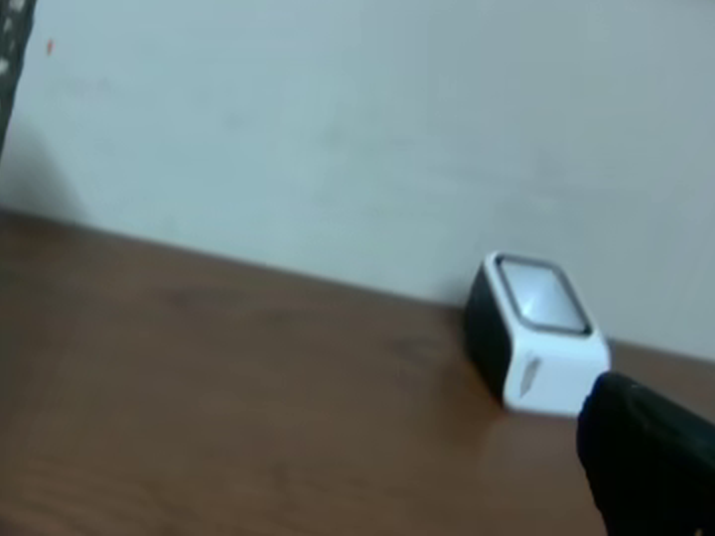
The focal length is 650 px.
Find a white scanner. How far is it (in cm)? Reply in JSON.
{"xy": [535, 336], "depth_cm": 49.1}
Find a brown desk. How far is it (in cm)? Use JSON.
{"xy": [207, 405], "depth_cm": 42.4}
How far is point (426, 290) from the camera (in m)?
0.645
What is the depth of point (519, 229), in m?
0.624
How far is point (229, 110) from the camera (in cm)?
57.9
